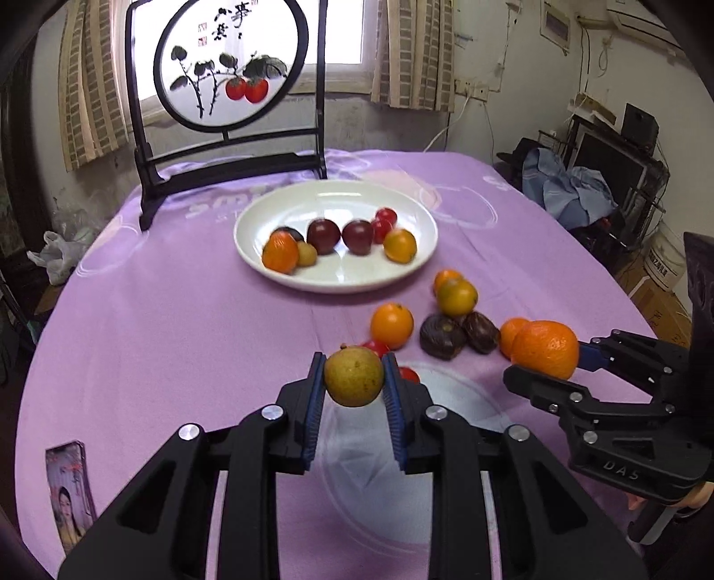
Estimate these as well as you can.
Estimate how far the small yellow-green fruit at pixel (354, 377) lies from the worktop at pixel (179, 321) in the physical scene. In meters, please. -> Close to 0.235 m.
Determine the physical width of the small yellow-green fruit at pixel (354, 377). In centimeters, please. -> It's about 2.3 cm across.
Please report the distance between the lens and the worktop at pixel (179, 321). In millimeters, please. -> 245 mm.
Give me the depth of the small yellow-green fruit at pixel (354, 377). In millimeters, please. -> Roughly 96 mm from the viewpoint.
